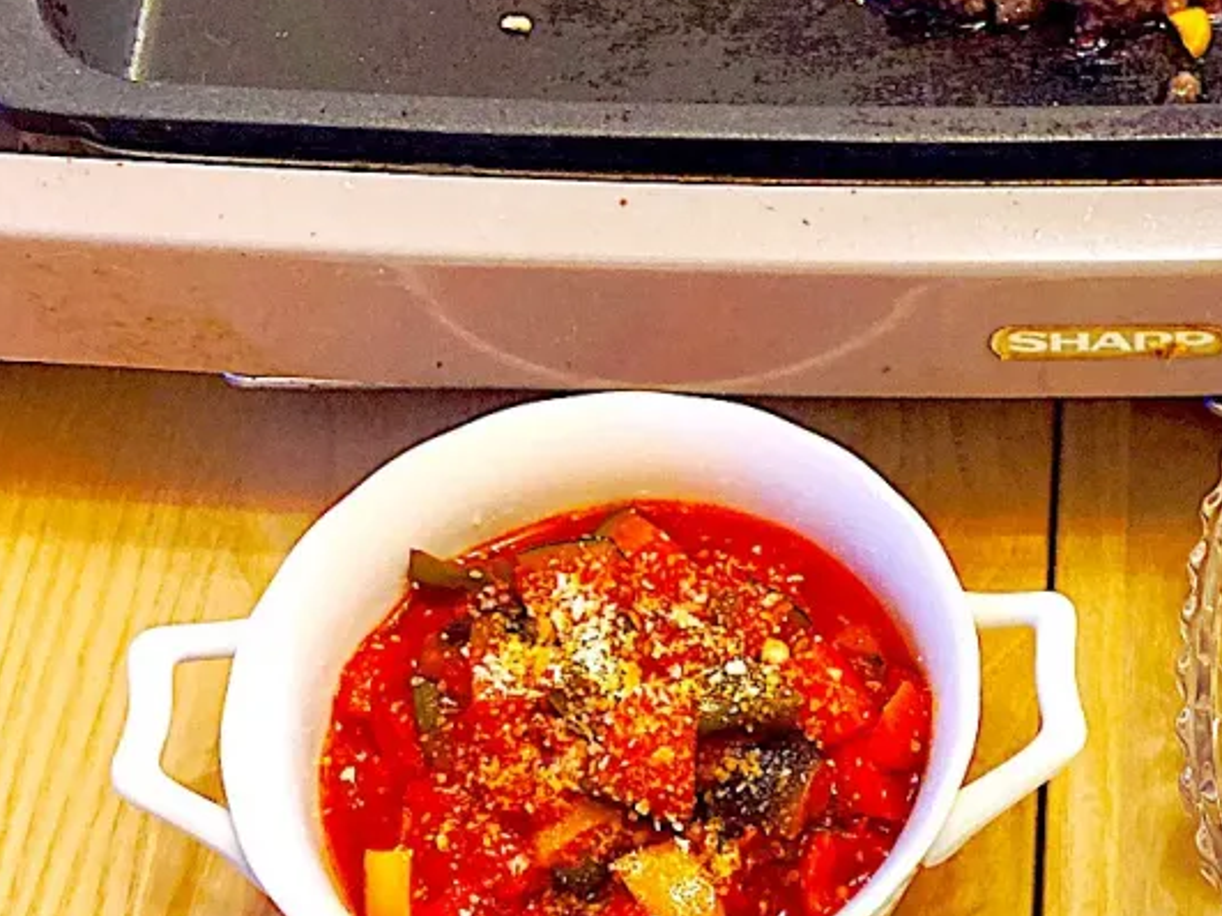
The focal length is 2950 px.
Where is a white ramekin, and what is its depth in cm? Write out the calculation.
Location: (512, 498)
Edge pixels: (123, 728), (1068, 622)
Size in pixels = sqrt((1068 - 123)**2 + (728 - 622)**2) = 951 px
Physical size ~ 15.0 cm
Depth = focal length * physical size / size in pixels = 2950 * 15.0 / 951 = 46.5 cm
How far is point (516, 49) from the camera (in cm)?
54.4
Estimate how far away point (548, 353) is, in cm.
50.9
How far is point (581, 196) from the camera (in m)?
0.485
